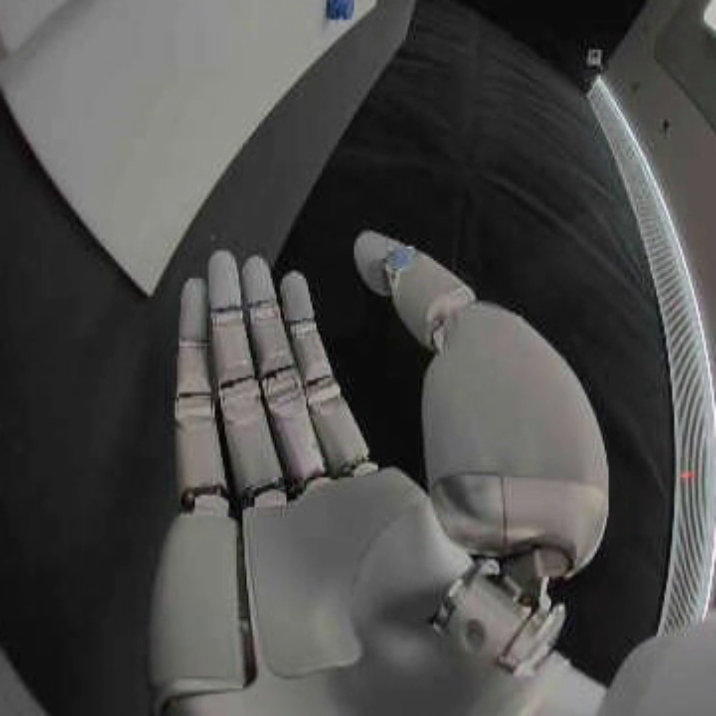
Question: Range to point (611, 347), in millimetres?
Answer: 937 mm.

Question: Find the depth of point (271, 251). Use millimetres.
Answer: 298 mm.

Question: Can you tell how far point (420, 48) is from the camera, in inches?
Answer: 40.1 in.

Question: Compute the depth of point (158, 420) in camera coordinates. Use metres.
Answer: 0.172 m.

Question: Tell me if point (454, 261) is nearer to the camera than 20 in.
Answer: Nope.

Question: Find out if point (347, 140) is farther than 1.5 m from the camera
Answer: Nope.

